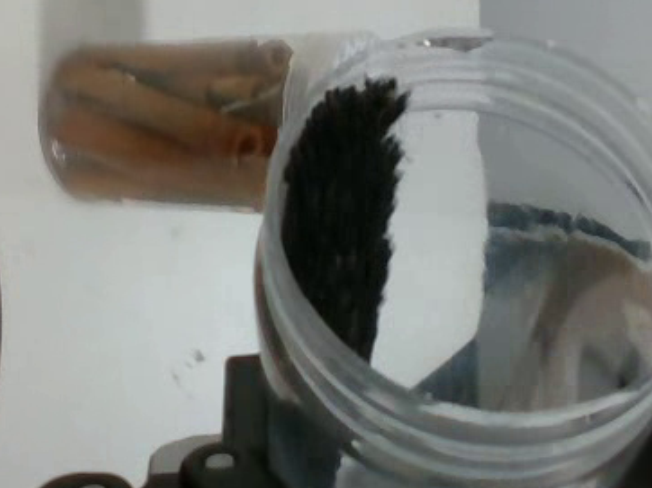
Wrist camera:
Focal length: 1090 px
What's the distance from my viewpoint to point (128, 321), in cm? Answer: 45.2
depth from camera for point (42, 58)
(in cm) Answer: 39.7
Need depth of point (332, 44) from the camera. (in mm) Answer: 354
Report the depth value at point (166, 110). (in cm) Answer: 37.6
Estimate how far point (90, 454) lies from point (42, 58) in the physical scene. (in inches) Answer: 6.2
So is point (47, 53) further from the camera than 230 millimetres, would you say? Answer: yes
